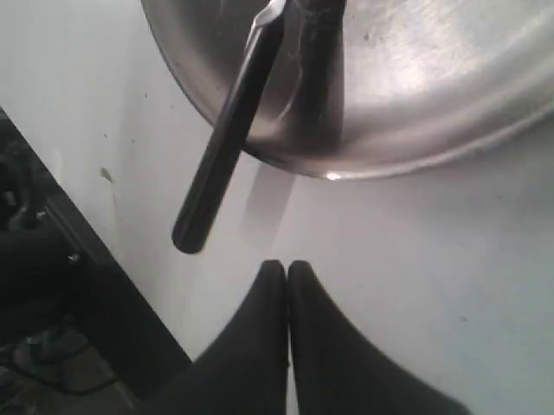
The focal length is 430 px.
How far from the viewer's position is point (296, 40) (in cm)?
18.4

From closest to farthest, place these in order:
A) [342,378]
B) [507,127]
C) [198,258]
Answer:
1. [342,378]
2. [507,127]
3. [198,258]

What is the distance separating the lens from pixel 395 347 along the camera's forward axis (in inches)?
7.04

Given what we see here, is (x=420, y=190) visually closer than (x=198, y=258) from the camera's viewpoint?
Yes

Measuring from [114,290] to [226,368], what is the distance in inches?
12.98

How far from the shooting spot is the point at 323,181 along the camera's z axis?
0.191 metres

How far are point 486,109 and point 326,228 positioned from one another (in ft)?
0.283

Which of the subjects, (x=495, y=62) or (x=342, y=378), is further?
(x=495, y=62)

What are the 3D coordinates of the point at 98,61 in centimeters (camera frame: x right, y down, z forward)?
(-13.9, -10.0, 33.6)

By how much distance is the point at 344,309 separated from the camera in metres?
0.195

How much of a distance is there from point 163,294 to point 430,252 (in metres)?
0.223

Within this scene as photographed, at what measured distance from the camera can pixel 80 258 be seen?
1.254 feet

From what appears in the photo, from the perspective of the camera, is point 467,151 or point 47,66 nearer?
point 467,151

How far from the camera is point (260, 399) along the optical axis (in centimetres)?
6.1

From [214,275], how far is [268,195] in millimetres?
79

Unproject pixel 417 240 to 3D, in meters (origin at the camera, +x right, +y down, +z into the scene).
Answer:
(0.054, 0.020, 0.163)

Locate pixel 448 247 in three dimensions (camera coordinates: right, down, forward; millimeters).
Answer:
(62, 21, 154)

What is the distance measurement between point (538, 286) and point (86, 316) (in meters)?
0.394

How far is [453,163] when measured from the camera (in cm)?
14.7

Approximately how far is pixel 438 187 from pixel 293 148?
0.061m

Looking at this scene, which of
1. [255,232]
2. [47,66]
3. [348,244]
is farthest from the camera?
[47,66]

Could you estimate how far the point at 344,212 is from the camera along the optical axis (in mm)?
185

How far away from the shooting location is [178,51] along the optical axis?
226 millimetres
